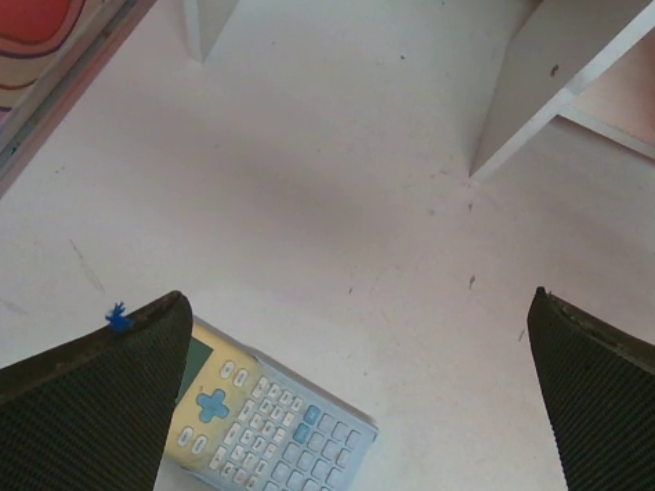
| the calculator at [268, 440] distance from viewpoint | 347 mm |
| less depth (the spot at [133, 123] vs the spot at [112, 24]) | the spot at [133, 123] |
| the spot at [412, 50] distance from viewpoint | 470 mm |
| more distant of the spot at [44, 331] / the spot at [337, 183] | the spot at [337, 183] |
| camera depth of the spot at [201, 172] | 407 mm |
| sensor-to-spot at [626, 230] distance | 456 mm |
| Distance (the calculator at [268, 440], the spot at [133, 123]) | 246 mm |
